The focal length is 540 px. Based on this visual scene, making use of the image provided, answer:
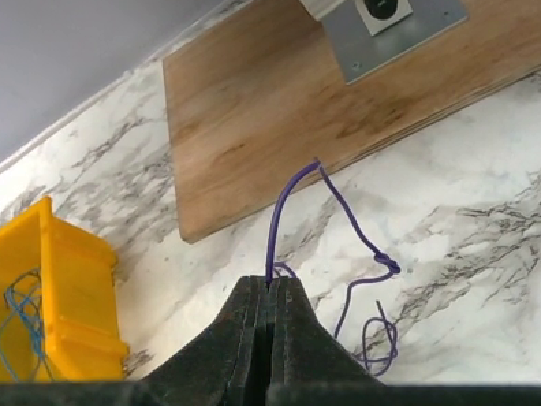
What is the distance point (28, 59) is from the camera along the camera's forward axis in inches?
23.23

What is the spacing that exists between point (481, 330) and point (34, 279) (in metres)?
0.40

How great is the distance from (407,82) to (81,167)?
363 millimetres

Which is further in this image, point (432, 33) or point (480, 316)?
point (432, 33)

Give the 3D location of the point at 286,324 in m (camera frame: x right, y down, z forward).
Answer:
(0.003, 0.024, 0.104)

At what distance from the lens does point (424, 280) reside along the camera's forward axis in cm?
33.1

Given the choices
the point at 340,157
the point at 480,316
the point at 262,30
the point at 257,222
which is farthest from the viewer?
the point at 262,30

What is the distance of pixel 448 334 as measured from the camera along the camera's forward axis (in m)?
0.31

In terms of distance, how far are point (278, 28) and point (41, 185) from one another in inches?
12.61

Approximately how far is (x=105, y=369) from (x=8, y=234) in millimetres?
149

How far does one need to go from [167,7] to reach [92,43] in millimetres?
92

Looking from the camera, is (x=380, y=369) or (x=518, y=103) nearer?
(x=380, y=369)

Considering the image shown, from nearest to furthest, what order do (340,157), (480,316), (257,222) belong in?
(480,316) < (340,157) < (257,222)

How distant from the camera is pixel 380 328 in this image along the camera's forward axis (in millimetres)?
333

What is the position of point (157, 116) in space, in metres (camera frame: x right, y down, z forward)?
(-0.113, -0.086, 0.549)

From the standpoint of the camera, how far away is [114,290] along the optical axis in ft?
1.55

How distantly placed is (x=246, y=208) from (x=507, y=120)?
0.651 ft

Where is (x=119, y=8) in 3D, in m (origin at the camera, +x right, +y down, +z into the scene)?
(-0.156, -0.201, 0.568)

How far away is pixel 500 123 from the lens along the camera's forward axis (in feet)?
1.15

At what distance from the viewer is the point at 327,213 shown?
1.283ft

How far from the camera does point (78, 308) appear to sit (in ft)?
1.35

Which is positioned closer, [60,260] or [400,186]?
[400,186]

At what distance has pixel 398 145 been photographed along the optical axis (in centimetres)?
38.5
